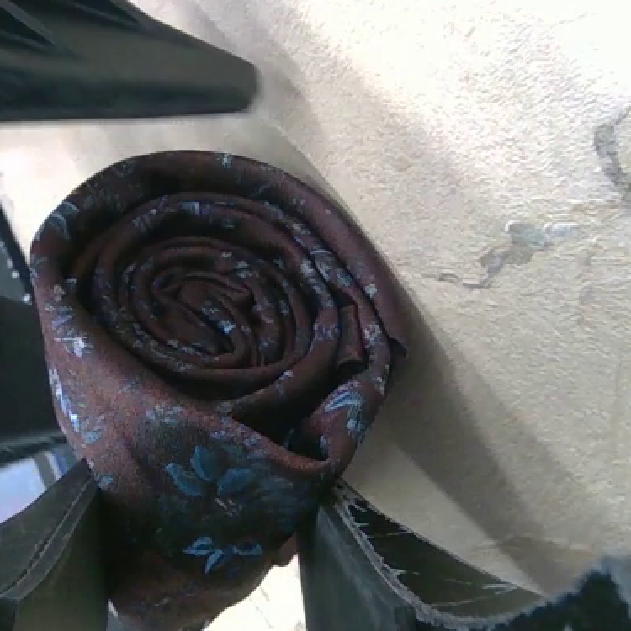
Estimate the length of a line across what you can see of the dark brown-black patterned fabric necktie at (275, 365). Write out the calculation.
Actual size ≈ 6.3 cm
Edges: (63, 428), (402, 329)
Size in the image = sqrt((402 - 63)^2 + (428 - 329)^2) = 353 px
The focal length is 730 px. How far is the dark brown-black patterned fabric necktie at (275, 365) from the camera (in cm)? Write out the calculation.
Depth = focal length * actual size / size in the image = 730 * 6.3 / 353 = 13.0 cm
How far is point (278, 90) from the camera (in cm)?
16.3
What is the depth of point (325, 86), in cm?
14.9
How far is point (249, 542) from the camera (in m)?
0.12
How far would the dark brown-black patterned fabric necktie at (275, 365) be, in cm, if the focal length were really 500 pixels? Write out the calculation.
Depth = focal length * actual size / size in the image = 500 * 6.3 / 353 = 8.9 cm
